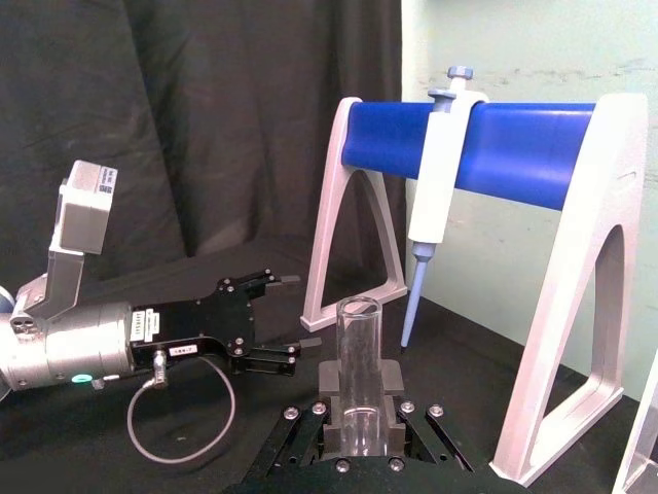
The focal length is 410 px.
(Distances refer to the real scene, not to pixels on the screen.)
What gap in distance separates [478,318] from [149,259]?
0.69m

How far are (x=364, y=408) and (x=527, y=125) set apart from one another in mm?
240

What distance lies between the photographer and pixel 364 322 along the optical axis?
0.454 ft

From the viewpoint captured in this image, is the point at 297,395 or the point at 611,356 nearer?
the point at 611,356

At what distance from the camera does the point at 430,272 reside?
38.02 inches

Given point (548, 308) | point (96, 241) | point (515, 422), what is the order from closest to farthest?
point (96, 241) < point (548, 308) < point (515, 422)

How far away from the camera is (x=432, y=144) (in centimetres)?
31.0

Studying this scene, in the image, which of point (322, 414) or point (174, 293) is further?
point (174, 293)

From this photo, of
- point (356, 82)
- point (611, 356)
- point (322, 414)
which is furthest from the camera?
point (356, 82)

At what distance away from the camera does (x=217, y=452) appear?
35.9 centimetres

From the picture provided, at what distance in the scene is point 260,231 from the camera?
32.68 inches

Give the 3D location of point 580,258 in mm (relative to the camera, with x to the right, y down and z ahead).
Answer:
(156, 7, 249)

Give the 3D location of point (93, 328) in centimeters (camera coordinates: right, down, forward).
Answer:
(-17.7, 6.1, 30.3)

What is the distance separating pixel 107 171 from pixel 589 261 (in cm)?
30.5

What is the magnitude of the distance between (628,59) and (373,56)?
413mm

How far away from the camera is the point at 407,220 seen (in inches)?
36.96

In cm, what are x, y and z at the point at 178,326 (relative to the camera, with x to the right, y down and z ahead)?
(-12.2, 6.5, 32.9)

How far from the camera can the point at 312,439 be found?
126 mm

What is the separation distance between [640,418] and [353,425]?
0.795 feet

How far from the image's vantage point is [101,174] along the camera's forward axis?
239 mm

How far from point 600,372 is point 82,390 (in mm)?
525

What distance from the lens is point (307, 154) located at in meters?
0.81

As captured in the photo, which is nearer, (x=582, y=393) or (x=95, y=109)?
(x=582, y=393)
